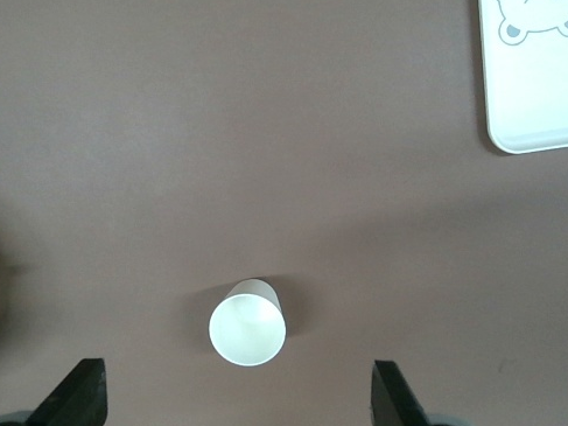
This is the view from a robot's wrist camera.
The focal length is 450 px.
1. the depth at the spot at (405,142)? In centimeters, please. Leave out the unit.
51.2
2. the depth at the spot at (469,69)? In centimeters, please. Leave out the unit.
50.1
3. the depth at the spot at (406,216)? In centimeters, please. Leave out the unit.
52.5
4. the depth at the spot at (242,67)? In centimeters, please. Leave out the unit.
49.3
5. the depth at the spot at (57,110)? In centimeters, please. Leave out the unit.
49.3
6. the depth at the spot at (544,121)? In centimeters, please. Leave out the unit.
50.9
